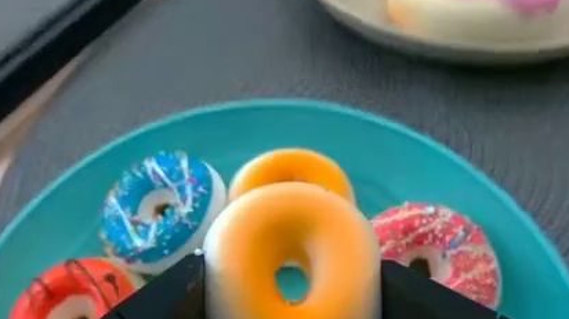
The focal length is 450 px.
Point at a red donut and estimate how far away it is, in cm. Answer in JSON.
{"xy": [69, 308], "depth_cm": 14.8}
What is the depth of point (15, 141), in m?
0.229
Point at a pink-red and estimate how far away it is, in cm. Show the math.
Location: (444, 253)
Edges: (377, 215), (498, 271)
Span in pixels = √((498 - 377)² + (271 - 215)²) = 133 px
Physical span ≈ 4.1 cm
Distance from the camera = focal length · physical span / span in pixels = 450 · 4.1 / 133 = 13.9 cm
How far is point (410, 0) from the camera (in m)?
0.204
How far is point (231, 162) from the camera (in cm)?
19.1
